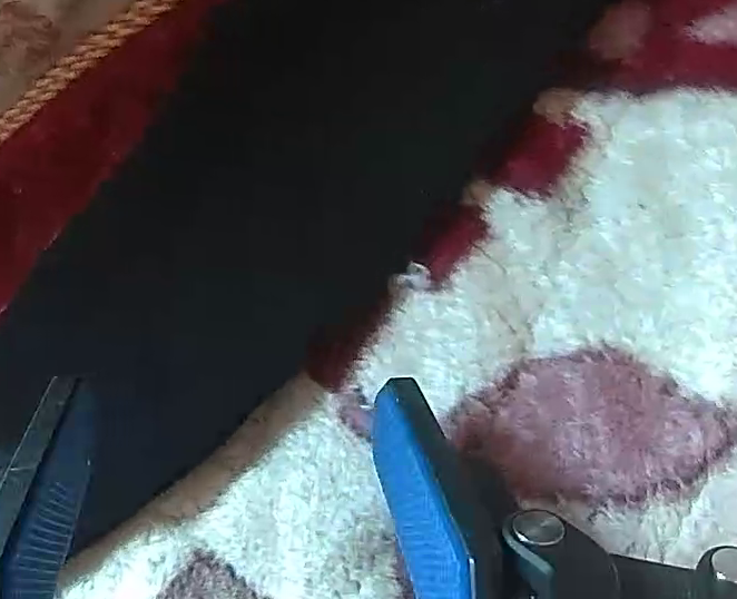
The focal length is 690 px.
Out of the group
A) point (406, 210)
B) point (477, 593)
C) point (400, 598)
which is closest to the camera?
point (477, 593)

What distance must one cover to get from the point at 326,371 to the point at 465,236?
0.044m

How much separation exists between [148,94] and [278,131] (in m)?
0.078

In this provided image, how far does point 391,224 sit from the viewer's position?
158 millimetres

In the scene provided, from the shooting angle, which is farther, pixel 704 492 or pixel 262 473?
pixel 262 473

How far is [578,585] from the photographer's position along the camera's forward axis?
0.248 ft

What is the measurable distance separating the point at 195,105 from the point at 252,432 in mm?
98

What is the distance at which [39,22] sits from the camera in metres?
0.219

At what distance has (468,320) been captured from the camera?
0.472ft

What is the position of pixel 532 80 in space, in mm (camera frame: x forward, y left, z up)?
(148, -39, 48)

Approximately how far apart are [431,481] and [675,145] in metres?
0.084

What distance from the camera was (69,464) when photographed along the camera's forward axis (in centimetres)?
9.8

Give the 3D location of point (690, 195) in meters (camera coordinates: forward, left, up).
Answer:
(0.125, -0.065, 0.018)

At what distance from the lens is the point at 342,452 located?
0.492ft

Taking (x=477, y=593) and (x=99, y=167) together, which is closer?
(x=477, y=593)

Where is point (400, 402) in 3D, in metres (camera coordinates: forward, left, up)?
(0.119, -0.006, -0.018)

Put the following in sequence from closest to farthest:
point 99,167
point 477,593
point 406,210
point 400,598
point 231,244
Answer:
point 477,593
point 400,598
point 406,210
point 231,244
point 99,167

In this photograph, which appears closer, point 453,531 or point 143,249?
point 453,531

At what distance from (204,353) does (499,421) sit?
7.9cm

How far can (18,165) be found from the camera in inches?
10.26

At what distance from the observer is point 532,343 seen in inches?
5.31

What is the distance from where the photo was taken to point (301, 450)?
0.510 ft
